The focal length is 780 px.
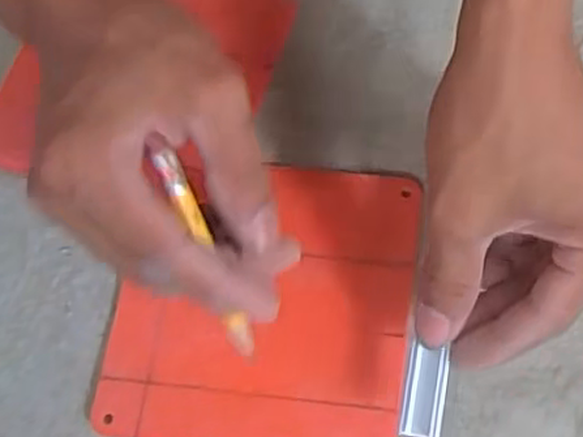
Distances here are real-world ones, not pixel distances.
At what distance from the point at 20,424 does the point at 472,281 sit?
200 millimetres

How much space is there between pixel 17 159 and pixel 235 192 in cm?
15.2

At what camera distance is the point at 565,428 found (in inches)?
12.16

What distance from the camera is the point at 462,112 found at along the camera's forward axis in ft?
0.817

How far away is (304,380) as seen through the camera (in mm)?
325

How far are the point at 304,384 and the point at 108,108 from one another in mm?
139

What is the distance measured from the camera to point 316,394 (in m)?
0.323

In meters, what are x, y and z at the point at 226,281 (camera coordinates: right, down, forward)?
(-0.020, 0.020, 0.263)

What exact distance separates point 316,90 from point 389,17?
0.182ft

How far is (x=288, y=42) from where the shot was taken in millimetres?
377

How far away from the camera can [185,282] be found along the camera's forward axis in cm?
26.2

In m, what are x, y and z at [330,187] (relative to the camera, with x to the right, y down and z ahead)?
(0.019, -0.014, 0.348)

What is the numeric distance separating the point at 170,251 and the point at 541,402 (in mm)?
166

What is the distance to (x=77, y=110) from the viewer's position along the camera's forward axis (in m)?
0.256

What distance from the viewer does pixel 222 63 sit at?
0.270 m

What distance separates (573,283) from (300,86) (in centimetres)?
16.7

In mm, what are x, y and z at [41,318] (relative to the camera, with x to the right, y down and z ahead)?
(-107, 43, 357)

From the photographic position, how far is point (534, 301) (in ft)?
0.885
